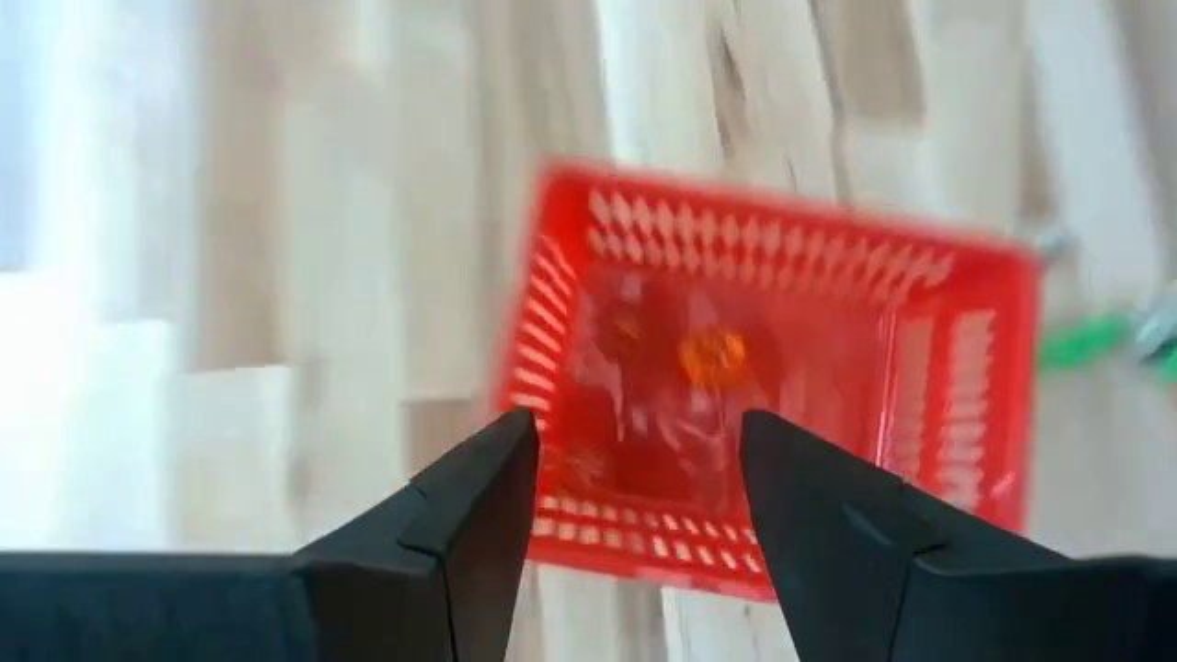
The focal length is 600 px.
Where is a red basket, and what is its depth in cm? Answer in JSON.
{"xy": [721, 302], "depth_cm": 22.9}
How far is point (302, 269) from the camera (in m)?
0.228
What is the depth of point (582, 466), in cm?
21.8
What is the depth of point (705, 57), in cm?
24.5
